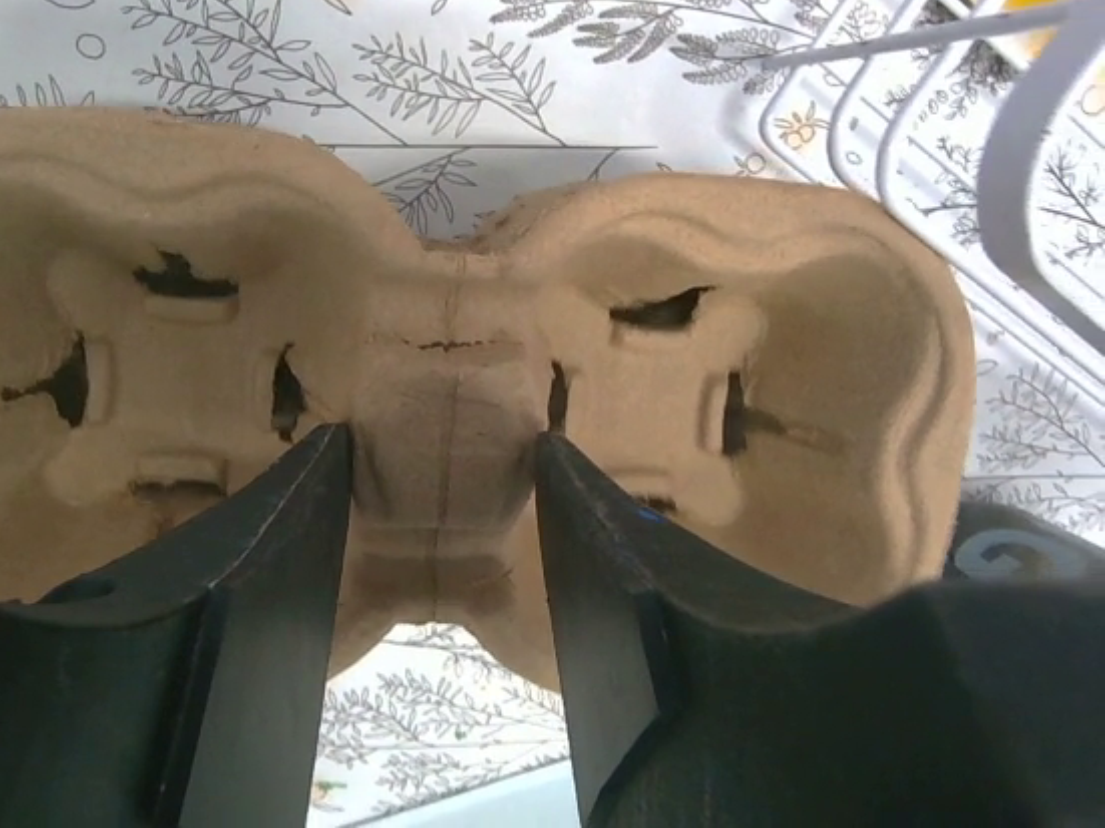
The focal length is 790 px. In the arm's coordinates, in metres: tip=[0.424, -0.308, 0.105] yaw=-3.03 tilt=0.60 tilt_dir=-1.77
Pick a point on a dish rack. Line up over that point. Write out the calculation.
Dish rack: at (1027, 285)
Where the gripper would land: (440, 449)
Error right in the image ≈ 0.084 m
Error up in the image ≈ 0.036 m
Image right, in the arm's axes = (cos(yaw), sin(yaw)) = (cos(-3.03), sin(-3.03)) = (-0.994, -0.111)
Image up, in the arm's axes = (-sin(yaw), cos(yaw)) = (0.111, -0.994)
Move = error right * image right + error up * image up = 0.084 * (-0.994, -0.111) + 0.036 * (0.111, -0.994) = (-0.080, -0.045) m
Goal = tip + move = (0.424, -0.308) + (-0.080, -0.045) = (0.344, -0.353) m
Length of the move = sqrt((-0.080)^2 + (-0.045)^2) = 0.092 m
Lined up already (within 0.02 m)? 0.092 >= 0.02, so no
